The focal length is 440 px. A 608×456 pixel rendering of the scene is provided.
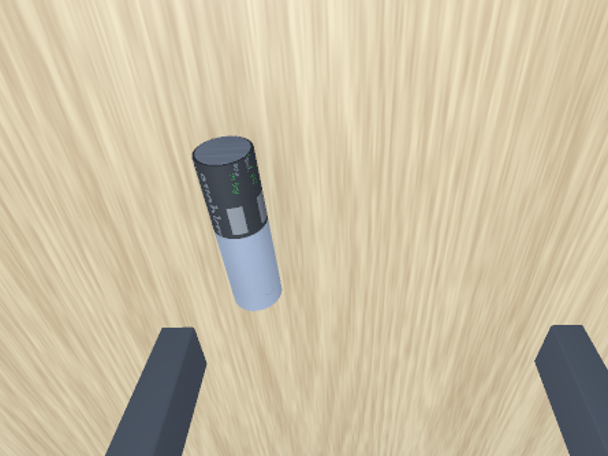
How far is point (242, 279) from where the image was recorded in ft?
0.403

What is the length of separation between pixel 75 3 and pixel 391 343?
13.7 centimetres

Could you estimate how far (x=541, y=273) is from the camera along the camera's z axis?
0.136 metres

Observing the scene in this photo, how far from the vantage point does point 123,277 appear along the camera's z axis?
146mm

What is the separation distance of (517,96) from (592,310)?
92 millimetres

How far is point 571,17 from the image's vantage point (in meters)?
0.086

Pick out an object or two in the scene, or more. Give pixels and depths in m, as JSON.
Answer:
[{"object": "battery", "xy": [239, 219], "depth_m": 0.110}]

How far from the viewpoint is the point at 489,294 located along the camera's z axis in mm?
143

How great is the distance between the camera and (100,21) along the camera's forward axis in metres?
0.095

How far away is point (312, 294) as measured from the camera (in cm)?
14.7

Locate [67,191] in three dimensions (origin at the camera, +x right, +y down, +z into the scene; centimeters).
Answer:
(-6.2, -1.0, 12.5)

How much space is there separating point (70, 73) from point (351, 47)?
0.063 m

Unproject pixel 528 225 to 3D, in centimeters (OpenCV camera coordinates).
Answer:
(6.6, -0.1, 12.4)

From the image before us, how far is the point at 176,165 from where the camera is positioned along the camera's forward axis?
117 mm
